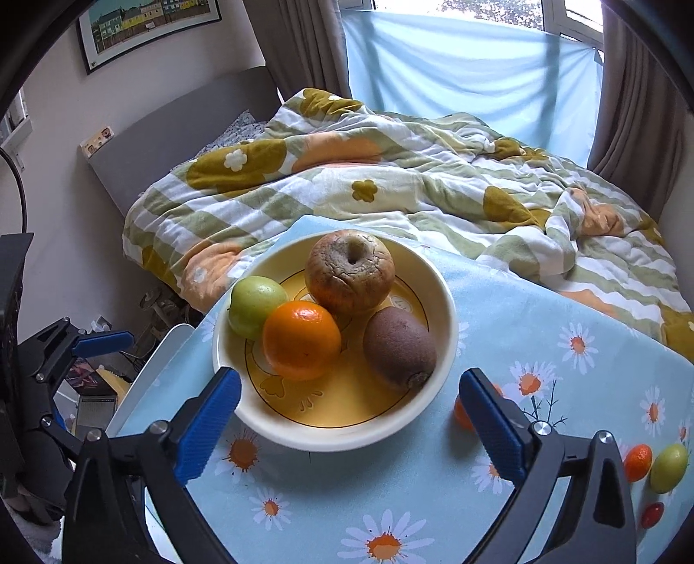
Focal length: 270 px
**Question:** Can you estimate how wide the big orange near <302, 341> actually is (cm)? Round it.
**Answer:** Looks like 6 cm.

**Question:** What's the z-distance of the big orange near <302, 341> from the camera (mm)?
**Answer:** 173 mm, roughly.

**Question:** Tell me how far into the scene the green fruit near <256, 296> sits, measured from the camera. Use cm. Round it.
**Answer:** 20 cm, roughly.

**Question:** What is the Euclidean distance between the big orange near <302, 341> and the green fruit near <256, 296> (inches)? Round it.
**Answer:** 2 in or so.

